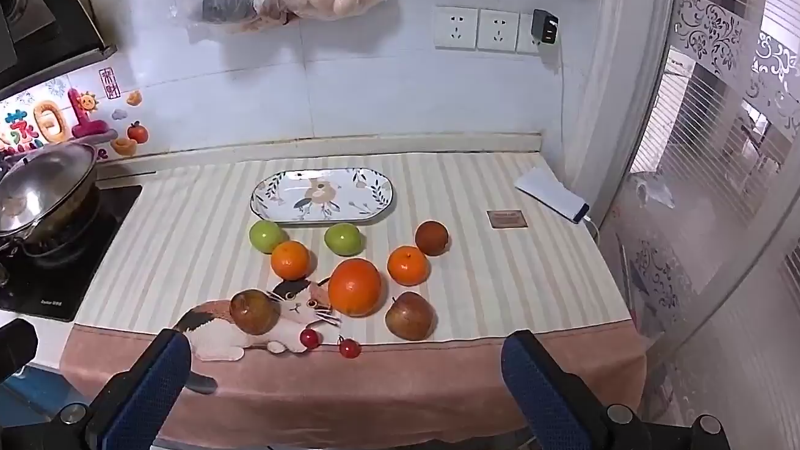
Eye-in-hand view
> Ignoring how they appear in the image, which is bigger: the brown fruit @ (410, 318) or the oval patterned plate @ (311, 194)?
the oval patterned plate
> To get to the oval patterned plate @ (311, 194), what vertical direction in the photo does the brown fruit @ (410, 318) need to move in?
up
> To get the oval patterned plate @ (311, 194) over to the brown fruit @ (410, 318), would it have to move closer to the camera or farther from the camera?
closer
